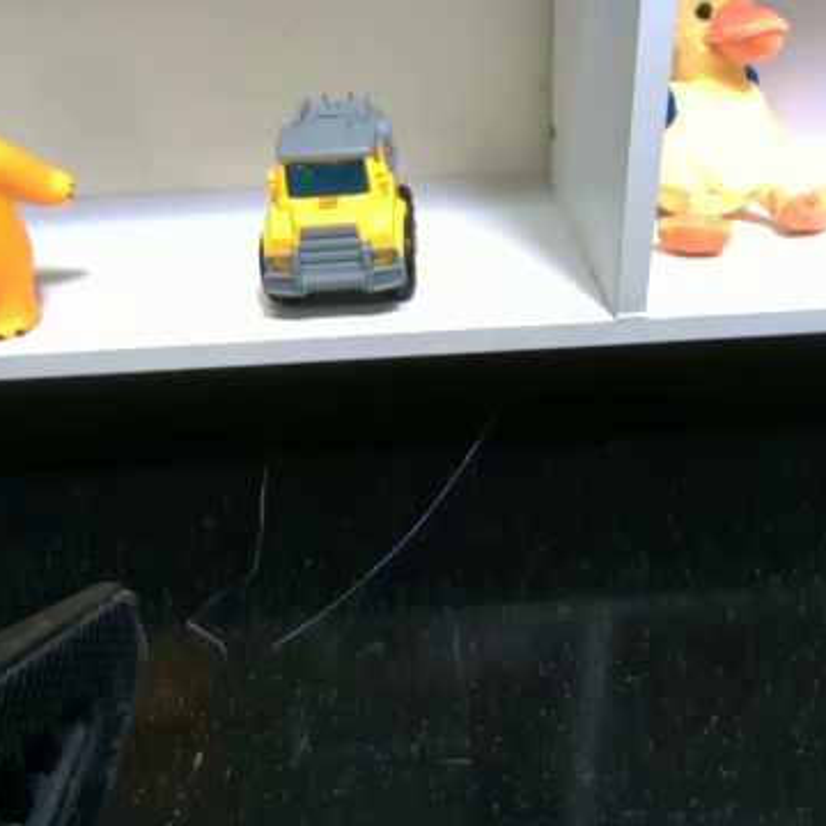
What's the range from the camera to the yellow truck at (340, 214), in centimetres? The yellow truck at (340, 214) sits about 29 cm away.
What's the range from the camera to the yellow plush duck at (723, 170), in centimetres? The yellow plush duck at (723, 170) sits about 36 cm away.
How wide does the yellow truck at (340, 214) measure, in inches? That'd be about 2 in.
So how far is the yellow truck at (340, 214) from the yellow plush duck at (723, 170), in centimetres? That's roughly 19 cm.
